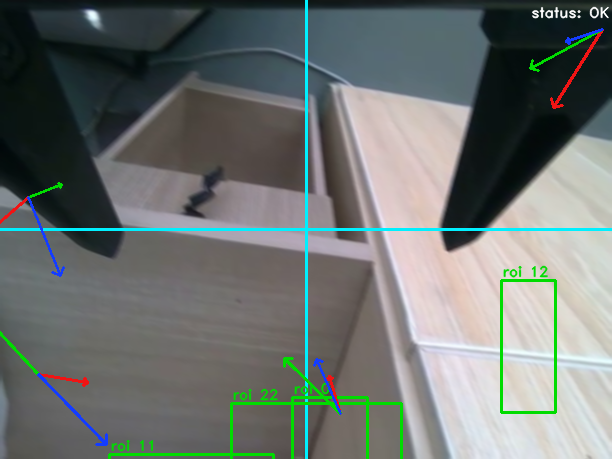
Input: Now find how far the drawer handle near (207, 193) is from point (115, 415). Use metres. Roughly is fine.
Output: 0.30
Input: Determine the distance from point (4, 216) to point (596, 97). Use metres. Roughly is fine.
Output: 0.43
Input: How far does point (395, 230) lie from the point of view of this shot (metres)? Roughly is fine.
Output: 0.41
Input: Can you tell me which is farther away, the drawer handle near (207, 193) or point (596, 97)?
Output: drawer handle near (207, 193)
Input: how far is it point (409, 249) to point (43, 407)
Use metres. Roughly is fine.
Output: 0.46
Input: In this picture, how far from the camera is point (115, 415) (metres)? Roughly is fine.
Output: 0.51
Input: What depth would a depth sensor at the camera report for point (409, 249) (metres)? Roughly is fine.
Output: 0.39
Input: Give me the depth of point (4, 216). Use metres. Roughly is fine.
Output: 0.37
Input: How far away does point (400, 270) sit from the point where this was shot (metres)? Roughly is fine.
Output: 0.36
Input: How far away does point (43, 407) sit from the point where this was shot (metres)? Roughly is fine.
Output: 0.50
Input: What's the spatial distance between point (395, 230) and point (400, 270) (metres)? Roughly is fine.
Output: 0.07
